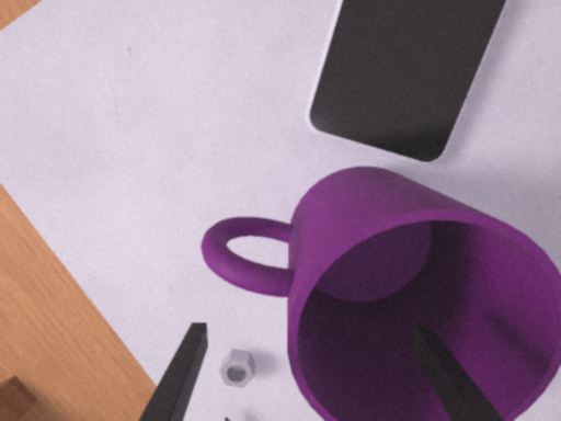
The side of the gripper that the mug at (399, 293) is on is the right.
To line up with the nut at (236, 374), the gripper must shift left.
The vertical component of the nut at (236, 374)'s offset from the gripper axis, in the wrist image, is 0.085 m down.
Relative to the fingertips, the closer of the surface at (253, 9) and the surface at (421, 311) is the surface at (421, 311).
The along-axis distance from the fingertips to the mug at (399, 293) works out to 0.073 m.
